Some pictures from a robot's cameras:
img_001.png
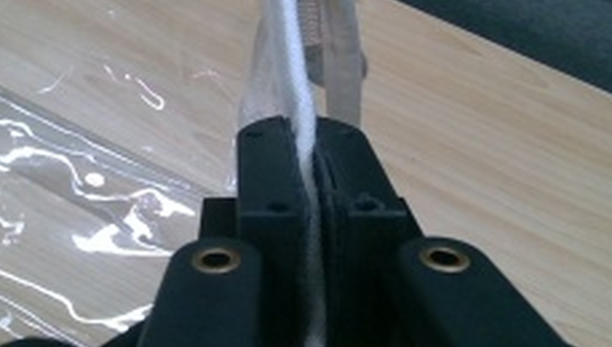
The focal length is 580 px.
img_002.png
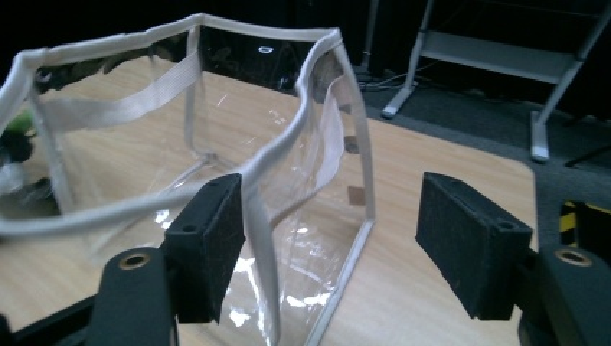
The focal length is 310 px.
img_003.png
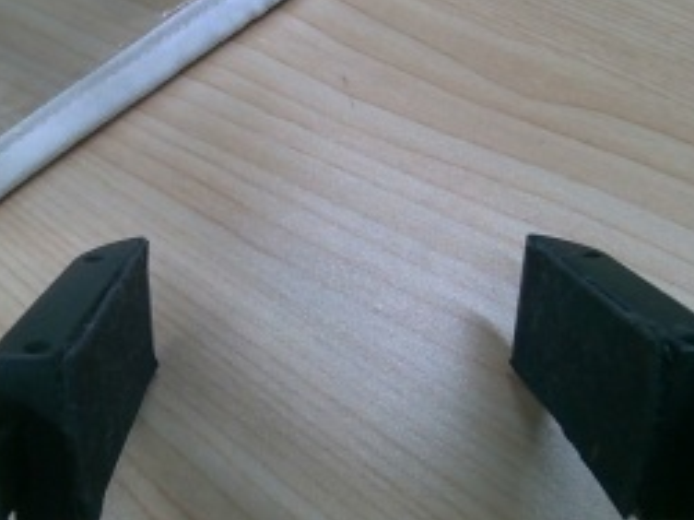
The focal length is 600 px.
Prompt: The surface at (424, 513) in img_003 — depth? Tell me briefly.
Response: Depth: 9.8 cm.

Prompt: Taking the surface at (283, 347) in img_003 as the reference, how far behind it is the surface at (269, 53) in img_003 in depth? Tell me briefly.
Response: The gap is 3.4 cm.

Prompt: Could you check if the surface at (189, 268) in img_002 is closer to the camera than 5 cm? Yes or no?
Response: no

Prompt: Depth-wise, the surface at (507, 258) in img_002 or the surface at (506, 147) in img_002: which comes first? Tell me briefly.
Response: It's the surface at (507, 258) in img_002.

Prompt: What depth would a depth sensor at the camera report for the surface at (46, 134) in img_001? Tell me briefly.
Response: Roughly 31.6 cm from the viewpoint.

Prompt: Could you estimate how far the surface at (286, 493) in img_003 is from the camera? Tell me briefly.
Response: Its depth is about 9.7 cm.

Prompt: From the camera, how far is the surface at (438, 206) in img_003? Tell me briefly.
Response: Estimated at 12.7 cm.

